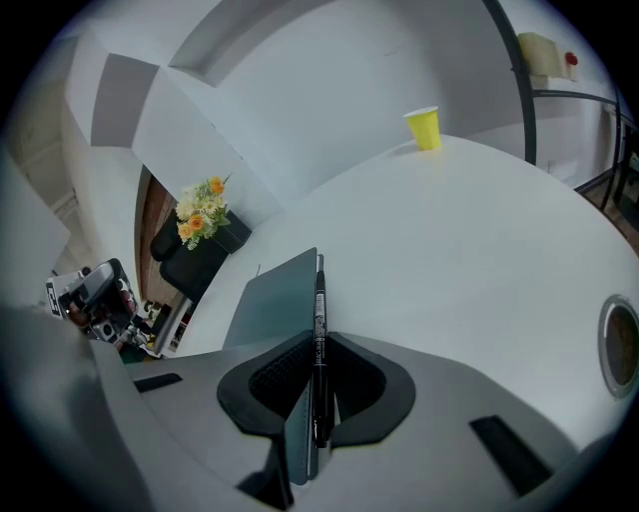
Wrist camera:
The segment joining the point at <393, 253> and the slim black pen at <319, 300> has a length of 0.083 m.
The depth gap between the point at <393, 253> and the farther point at <313, 224> is 0.142 m.
Looking through the camera, the slim black pen at <319, 300> is about 0.134 m away.
From the camera's viewpoint, the closer of the point at <301, 130> and the point at <354, 258> is the point at <354, 258>.
The point at <336, 341> lies at a distance from the point at <354, 258> of about 0.092 m.
The camera sees the notebook at <274, 300> at a depth of 0.164 m.
The estimated depth of the point at <336, 341> from the camera is 0.091 m.
Out of the point at <220, 164> and the point at <391, 161>, the one further from the camera is the point at <220, 164>.
